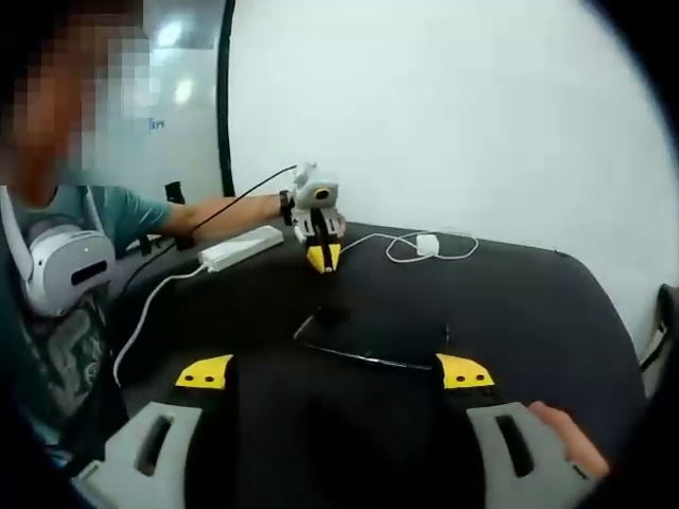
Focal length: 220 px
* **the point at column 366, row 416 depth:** 14.4 cm.
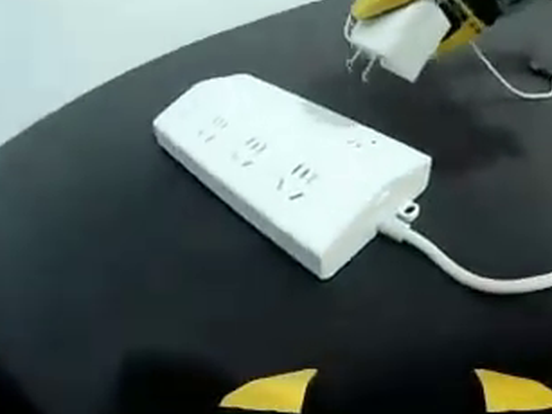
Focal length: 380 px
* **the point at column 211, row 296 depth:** 20.5 cm.
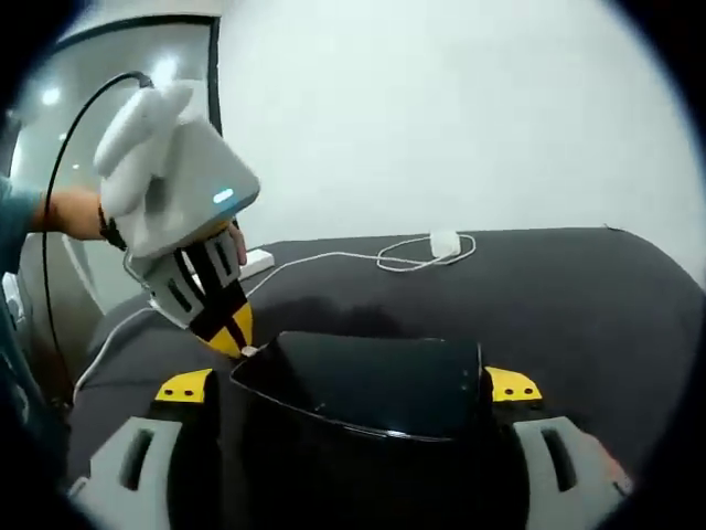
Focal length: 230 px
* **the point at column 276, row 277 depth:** 40.7 cm.
